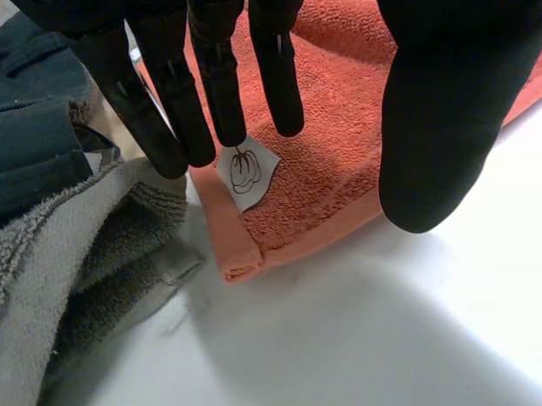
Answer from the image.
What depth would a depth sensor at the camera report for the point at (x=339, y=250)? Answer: Roughly 0.134 meters.
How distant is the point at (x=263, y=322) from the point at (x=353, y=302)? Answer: Around 0.034 meters, point to point.
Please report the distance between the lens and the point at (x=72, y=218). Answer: 0.116 meters or so.
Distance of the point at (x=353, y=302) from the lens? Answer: 0.121 meters, roughly.
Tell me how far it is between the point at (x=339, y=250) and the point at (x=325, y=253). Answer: 0.005 meters
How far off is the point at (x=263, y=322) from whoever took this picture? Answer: Estimated at 0.127 meters.
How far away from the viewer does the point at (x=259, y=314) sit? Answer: 0.130 meters.
